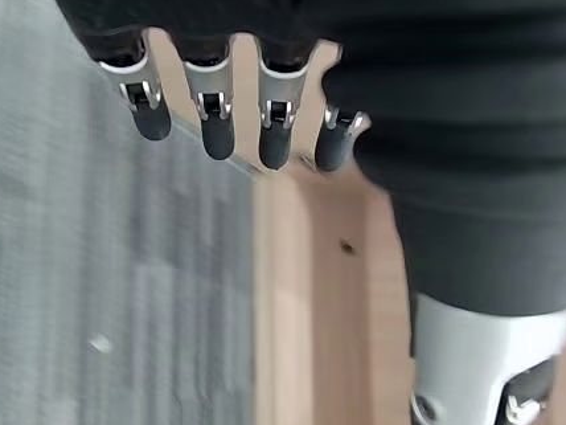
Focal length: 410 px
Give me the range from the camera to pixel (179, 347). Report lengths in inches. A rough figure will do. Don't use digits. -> thirty-one inches
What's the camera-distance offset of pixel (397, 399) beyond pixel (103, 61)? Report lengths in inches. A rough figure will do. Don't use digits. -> thirty-four inches
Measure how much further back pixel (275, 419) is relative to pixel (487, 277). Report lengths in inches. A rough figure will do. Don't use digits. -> thirty inches
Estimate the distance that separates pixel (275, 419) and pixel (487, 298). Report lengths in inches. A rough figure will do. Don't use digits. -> thirty-four inches
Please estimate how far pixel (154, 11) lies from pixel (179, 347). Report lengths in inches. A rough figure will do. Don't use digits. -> thirty-one inches
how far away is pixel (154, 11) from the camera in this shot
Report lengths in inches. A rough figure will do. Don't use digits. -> three inches
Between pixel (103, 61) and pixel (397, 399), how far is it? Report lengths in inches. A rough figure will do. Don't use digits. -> forty-one inches
